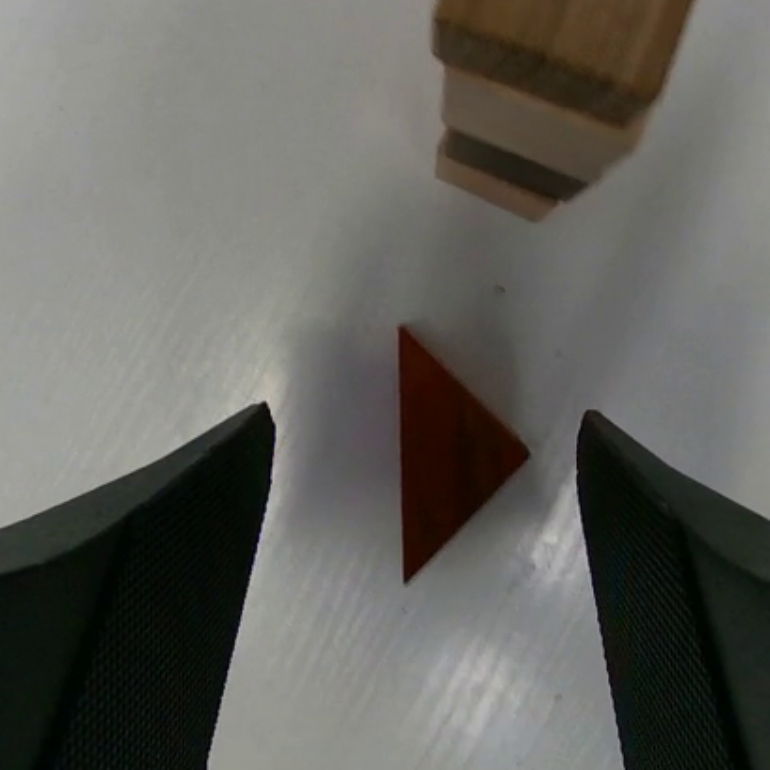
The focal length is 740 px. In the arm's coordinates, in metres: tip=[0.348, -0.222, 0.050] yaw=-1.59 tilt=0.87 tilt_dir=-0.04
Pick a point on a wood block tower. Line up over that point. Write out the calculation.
Wood block tower: pixel (575, 23)
Going straight down, the gripper lands at: (425, 401)
Error right in the picture ~ 0.020 m
Error up in the picture ~ 0.056 m
Picture right, in the arm's axes = (cos(yaw), sin(yaw)) = (cos(-1.59), sin(-1.59)) = (-0.019, -1.000)
Picture up, in the arm's axes = (-sin(yaw), cos(yaw)) = (1.000, -0.019)
Move = error right * picture right + error up * picture up = 0.020 * (-0.019, -1.000) + 0.056 * (1.000, -0.019) = (0.056, -0.021) m
Target = tip + move = (0.348, -0.222) + (0.056, -0.021) = (0.404, -0.243) m
Distance to move = sqrt(0.056**2 + (-0.021)**2) = 0.060 m
Lined up to begin with (within 0.02 m)? 0.060 >= 0.02, so no
